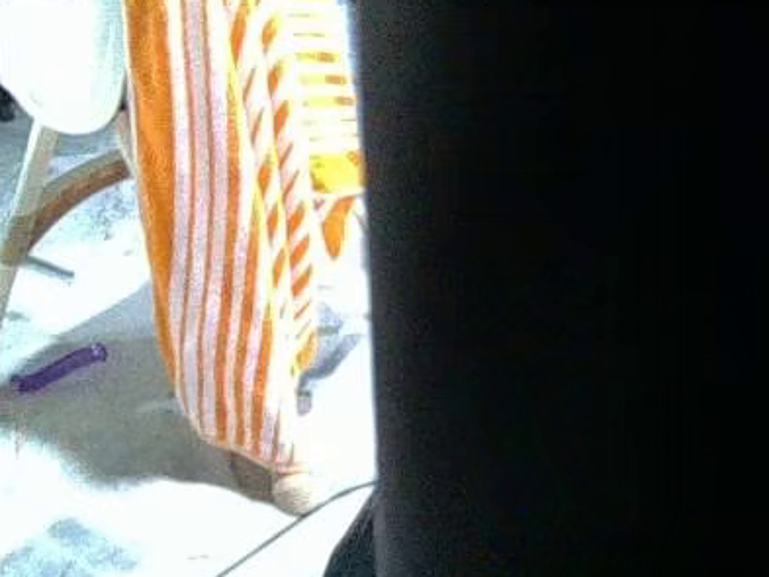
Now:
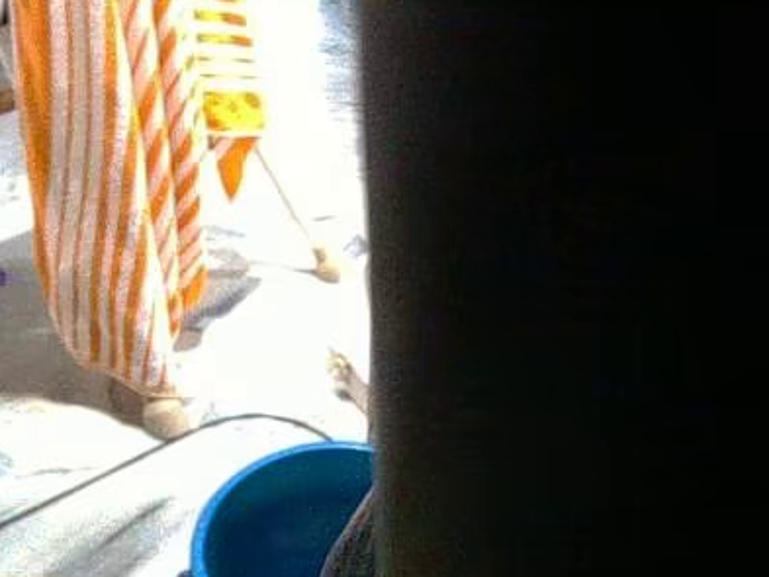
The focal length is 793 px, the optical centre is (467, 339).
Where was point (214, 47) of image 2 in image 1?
[319, 111]
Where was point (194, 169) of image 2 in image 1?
[307, 235]
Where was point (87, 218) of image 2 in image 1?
[211, 296]
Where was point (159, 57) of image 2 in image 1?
[274, 128]
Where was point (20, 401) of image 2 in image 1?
[146, 484]
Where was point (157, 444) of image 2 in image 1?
[291, 521]
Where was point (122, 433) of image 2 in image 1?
[253, 510]
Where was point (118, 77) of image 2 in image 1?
[240, 154]
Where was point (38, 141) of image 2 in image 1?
[160, 224]
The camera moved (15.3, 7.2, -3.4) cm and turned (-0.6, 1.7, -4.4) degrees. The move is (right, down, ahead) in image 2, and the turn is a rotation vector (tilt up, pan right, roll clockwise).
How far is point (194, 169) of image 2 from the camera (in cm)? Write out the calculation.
In image 1: (307, 235)
Lens distortion: small
Without the rotation = (307, 235) rotated by (0.6, -1.7, 4.4) degrees = (291, 213)
Parallax in x = 291 - 194 = 97 px
Pixels from centre = 291 - 467 = -176 px
Depth = (focal length * move right - pixels from centre * move ahead) / parallax = (793 * 15.3 - (-176) * (-3.4)) / 97 = (12132.9 - 598.4) / 97 = 11534.5 / 97 = 118.9 cm
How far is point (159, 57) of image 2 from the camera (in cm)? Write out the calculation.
In image 1: (274, 128)
Lens distortion: small
Without the rotation = (274, 128) rotated by (0.6, -1.7, 4.4) degrees = (266, 102)
Parallax in x = 266 - 159 = 107 px
Pixels from centre = 266 - 467 = -201 px
Depth = (focal length * move right - pixels from centre * move ahead) / parallax = (793 * 15.3 - (-201) * (-3.4)) / 107 = (12132.9 - 683.4) / 107 = 11449.5 / 107 = 107.0 cm
